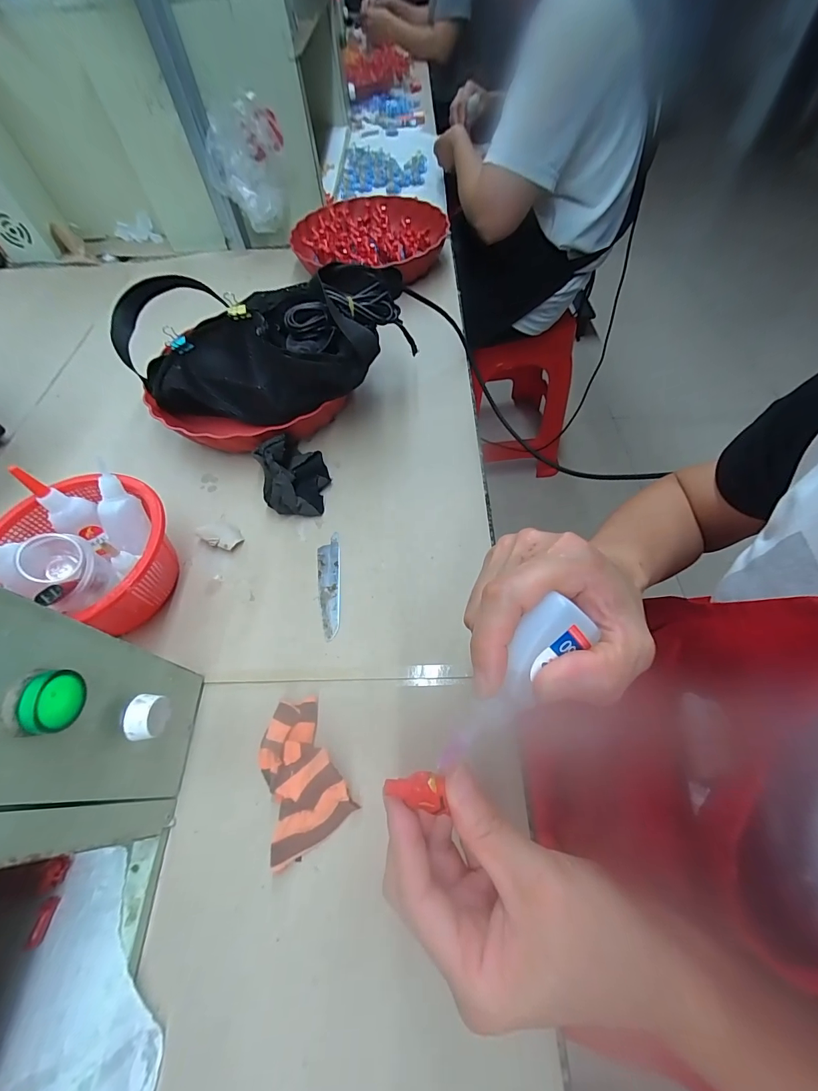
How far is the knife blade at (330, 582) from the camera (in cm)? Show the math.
Edge pixels: (330, 538), (330, 640)
Real size ≈ 9.3 cm
Apparent size = 640 − 538 = 102 px
Focal length ≈ 400 px
Depth = focal length × real size ÷ apparent size = 400 × 9.3 ÷ 102 = 36.5 cm
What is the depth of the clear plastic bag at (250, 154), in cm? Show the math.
Edge pixels: (251, 91), (256, 233)
Real size ≈ 22.2 cm
Apparent size = √((256 − 251)² + (233 − 91)²) = 142 px
Depth = focal length × real size ÷ apparent size = 400 × 22.2 ÷ 142 = 62.5 cm
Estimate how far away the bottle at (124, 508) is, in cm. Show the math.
Edge pixels: (101, 472), (140, 556)
Real size ≈ 8.0 cm
Apparent size = √((140 − 101)² + (556 − 472)²) = 93 px
Depth = focal length × real size ÷ apparent size = 400 × 8.0 ÷ 93 = 34.4 cm
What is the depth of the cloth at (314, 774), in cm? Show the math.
Edge pixels: (281, 701), (298, 859)
Real size ≈ 11.1 cm
Apparent size = √((298 − 281)² + (859 − 701)²) = 159 px
Depth = focal length × real size ÷ apparent size = 400 × 11.1 ÷ 159 = 27.9 cm
